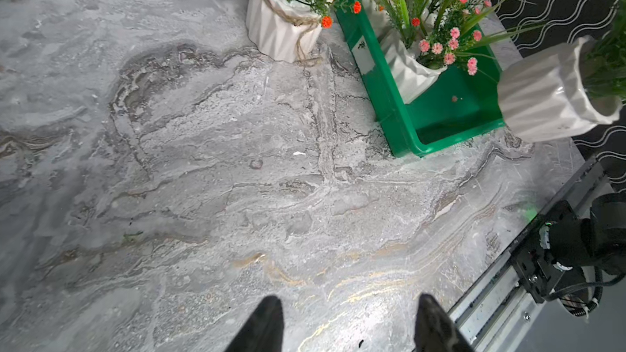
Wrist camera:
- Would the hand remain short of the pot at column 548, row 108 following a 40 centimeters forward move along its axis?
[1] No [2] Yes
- [1]
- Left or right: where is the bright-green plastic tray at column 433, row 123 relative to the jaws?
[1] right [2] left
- [1]
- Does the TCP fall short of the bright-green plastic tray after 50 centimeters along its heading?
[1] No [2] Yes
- [1]
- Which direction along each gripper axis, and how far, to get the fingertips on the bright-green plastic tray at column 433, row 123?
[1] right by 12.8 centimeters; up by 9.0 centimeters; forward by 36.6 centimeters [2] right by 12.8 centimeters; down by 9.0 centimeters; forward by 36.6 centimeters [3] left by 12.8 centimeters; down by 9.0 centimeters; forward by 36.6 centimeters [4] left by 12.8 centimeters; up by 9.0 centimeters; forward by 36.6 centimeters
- [2]
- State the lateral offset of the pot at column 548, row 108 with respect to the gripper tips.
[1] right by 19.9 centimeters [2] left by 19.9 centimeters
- [1]
